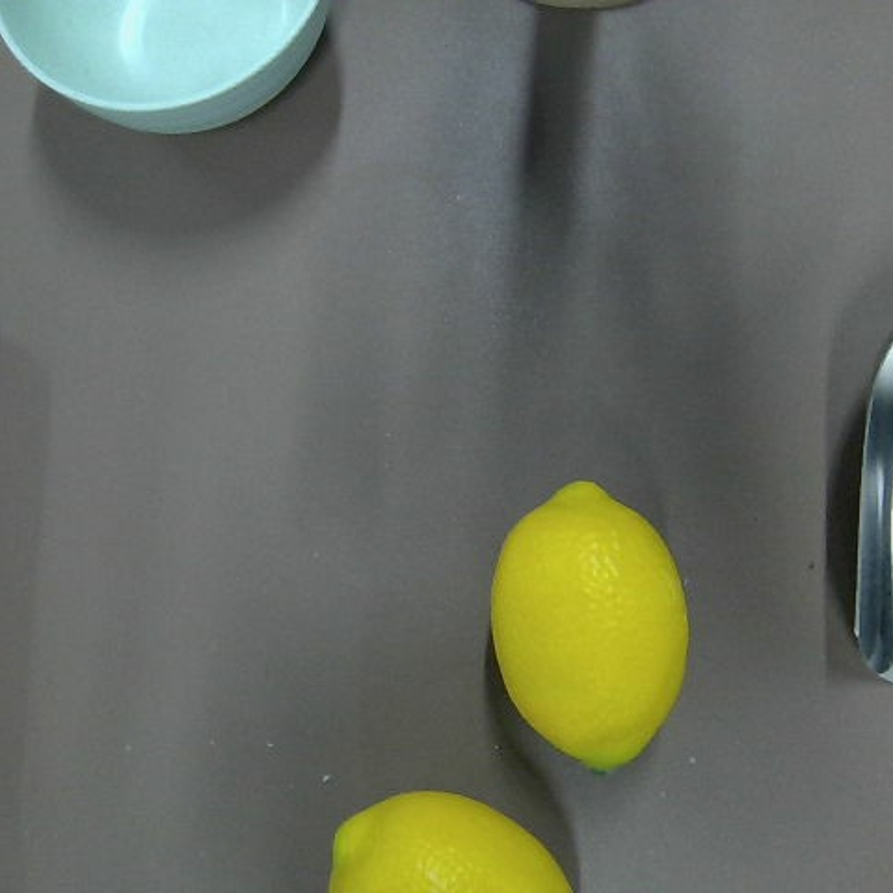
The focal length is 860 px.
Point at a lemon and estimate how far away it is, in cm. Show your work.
Position in the image: (586, 609)
Edge pixels: (506, 540), (672, 706)
Apparent size = √((672 - 506)² + (706 - 540)²) = 235 px
True size ≈ 7.3 cm
Depth = focal length · true size / apparent size = 860 · 7.3 / 235 = 26.7 cm
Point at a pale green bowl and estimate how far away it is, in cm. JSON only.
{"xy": [160, 66], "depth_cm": 36.9}
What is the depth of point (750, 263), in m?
0.339
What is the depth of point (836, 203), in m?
0.340
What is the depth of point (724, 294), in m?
0.338
